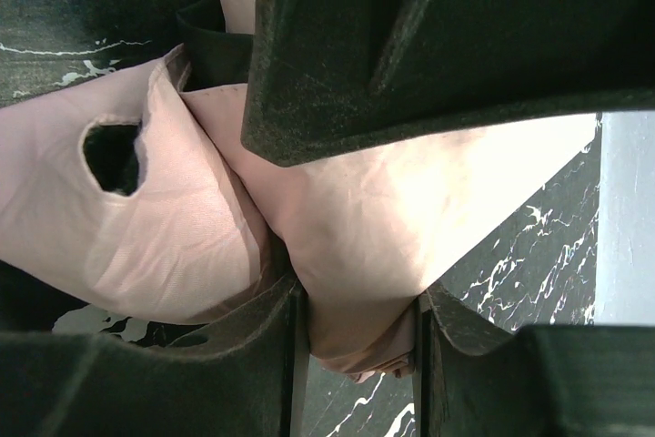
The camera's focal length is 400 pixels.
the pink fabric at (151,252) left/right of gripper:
left
